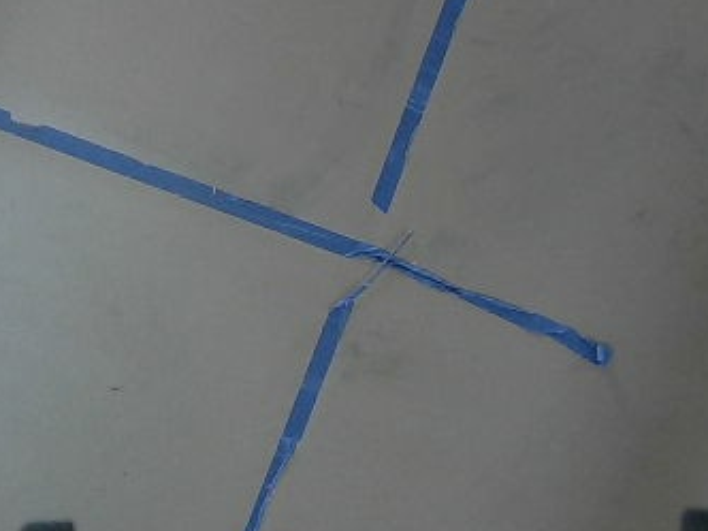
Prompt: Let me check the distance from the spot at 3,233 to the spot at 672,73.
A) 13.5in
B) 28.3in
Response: A

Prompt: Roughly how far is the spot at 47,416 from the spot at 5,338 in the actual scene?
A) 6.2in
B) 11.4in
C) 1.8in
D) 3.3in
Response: C

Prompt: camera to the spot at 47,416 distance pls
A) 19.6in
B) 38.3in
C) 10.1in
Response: A

